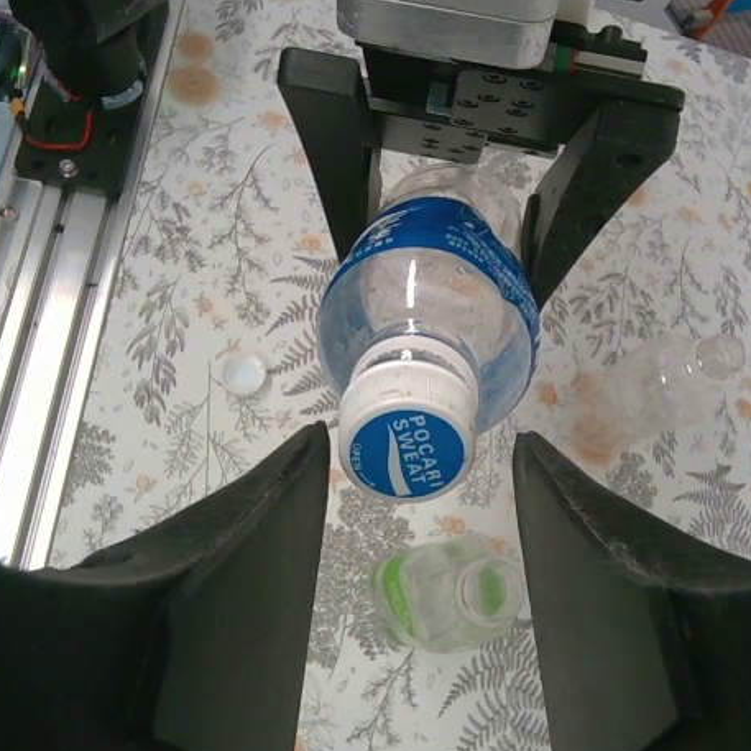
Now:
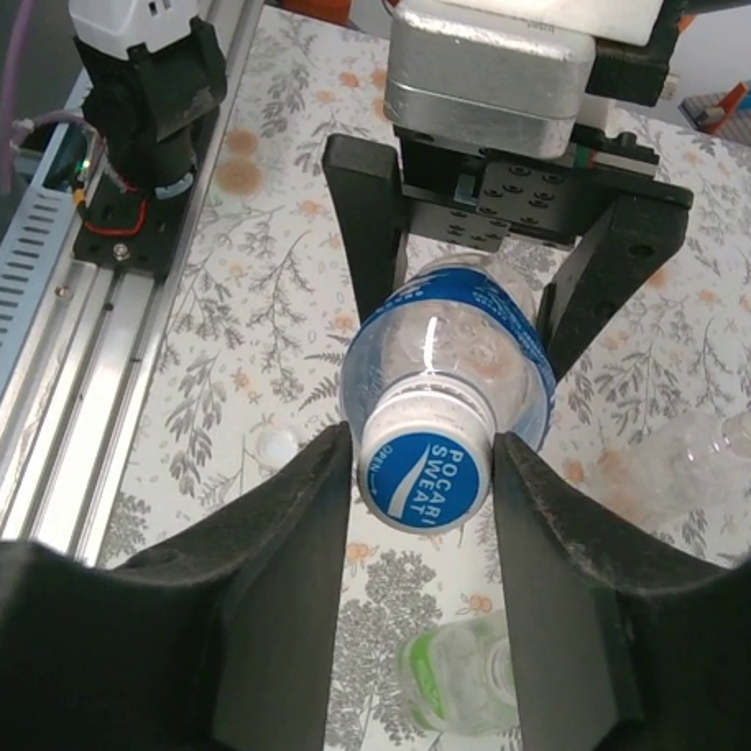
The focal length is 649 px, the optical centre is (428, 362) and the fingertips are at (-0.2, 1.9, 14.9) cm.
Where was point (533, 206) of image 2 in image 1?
[511, 115]
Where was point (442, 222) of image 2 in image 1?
[415, 135]
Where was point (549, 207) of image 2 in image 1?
[529, 116]
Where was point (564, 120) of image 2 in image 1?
[541, 24]
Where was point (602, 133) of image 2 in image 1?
[584, 29]
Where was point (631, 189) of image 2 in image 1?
[617, 93]
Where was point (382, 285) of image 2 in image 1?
[353, 210]
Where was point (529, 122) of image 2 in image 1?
[502, 28]
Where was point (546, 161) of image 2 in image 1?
[523, 69]
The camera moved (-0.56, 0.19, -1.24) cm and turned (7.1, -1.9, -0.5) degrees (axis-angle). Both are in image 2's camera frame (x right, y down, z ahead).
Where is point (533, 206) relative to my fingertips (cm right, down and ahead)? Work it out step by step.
Match in image 1: (511, 115)
Lens distortion: small
Corrected for the turn = (511, 115) rotated by (-7.1, 1.9, 0.5) degrees = (531, 203)
Parallax in y = 203 - 206 = -3 px, too small to triangulate
Depth by eye ≈ 21.3 cm
Right of the camera = (x - centre x) * depth / focal length = (533 - 428) * 21.3 / 649 = 3.4 cm
Down from the camera = (y - centre y) * depth / focal length = (206 - 362) * 21.3 / 649 = -5.1 cm
Offset = (right, down, depth) - fingertips = (3.4, -5.1, 21.3) - (-0.2, 1.9, 14.9) = (3.6, -7.0, 6.4) cm
If I closed now, would that point be between the fingertips? no
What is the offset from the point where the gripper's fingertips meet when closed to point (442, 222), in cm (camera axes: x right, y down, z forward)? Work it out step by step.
Match in image 1: (415, 135)
Lens distortion: small
Corrected for the turn = (415, 135) rotated by (-7.1, 1.9, 0.5) degrees = (438, 222)
Parallax in x = 438 - 442 = -4 px, too small to triangulate
Depth by eye ≈ 24.8 cm
Right of the camera = (x - centre x) * depth / focal length = (442 - 428) * 24.8 / 649 = 0.5 cm
Down from the camera = (y - centre y) * depth / focal length = (222 - 362) * 24.8 / 649 = -5.3 cm
Offset = (right, down, depth) - fingertips = (0.5, -5.3, 24.8) - (-0.2, 1.9, 14.9) = (0.7, -7.2, 9.9) cm
If I closed now, would that point be between the fingertips? no
